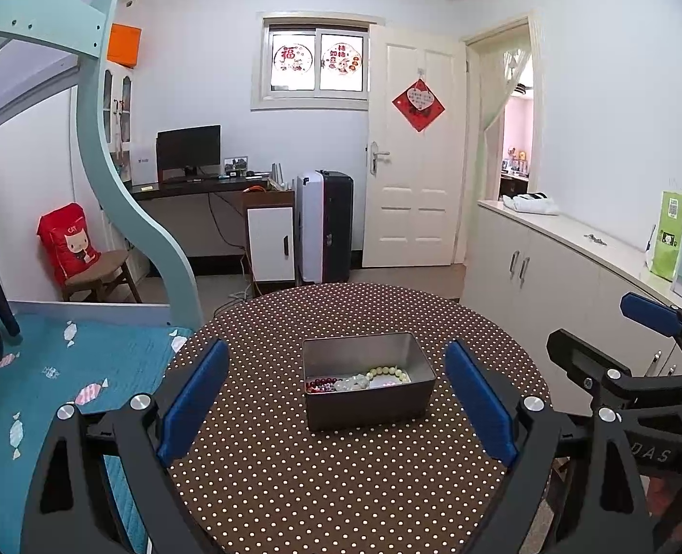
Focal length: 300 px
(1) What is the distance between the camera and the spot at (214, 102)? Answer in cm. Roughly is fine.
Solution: Around 180 centimetres.
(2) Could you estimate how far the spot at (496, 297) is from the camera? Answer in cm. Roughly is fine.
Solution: I'd say 127 centimetres.
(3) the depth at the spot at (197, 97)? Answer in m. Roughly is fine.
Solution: That's 1.74 metres.
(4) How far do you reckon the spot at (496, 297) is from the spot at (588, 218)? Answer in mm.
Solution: Around 666 millimetres, point to point.
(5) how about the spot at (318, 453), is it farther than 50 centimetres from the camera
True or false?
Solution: false
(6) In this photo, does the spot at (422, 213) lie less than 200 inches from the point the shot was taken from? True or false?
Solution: true
